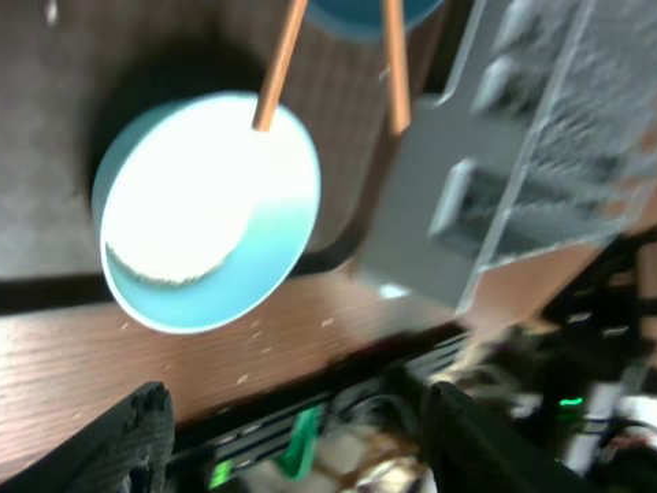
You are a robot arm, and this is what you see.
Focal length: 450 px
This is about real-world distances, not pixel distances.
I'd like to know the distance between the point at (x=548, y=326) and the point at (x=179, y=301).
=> roughly 26.2 centimetres
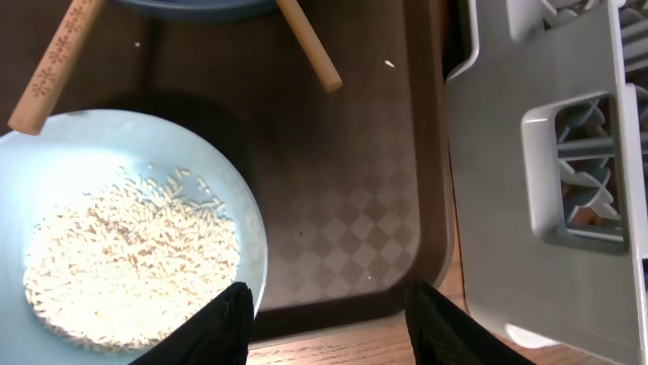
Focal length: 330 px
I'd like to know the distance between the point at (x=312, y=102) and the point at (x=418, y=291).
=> roughly 13.4 centimetres
